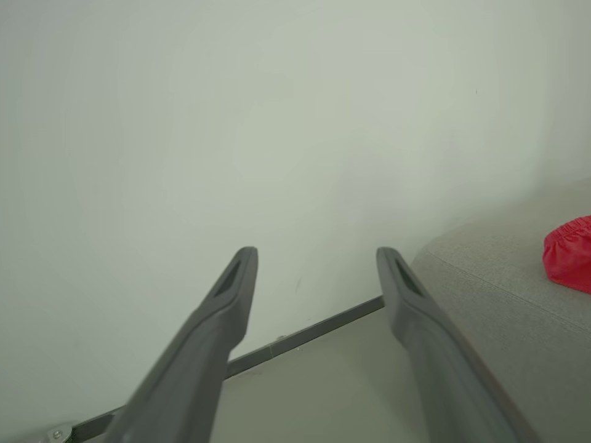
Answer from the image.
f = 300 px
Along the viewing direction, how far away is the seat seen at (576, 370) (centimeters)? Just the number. 33.3
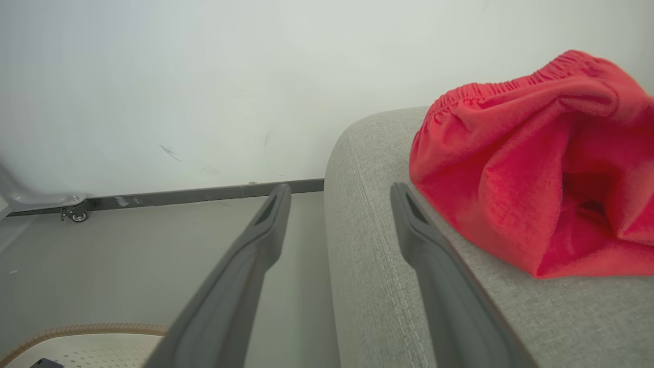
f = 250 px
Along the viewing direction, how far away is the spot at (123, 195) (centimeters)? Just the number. 78.9
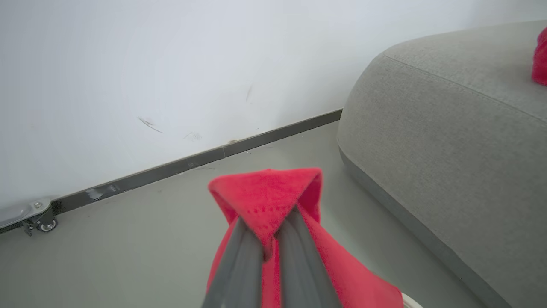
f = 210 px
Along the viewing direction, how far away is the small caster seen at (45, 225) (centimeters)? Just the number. 50.1
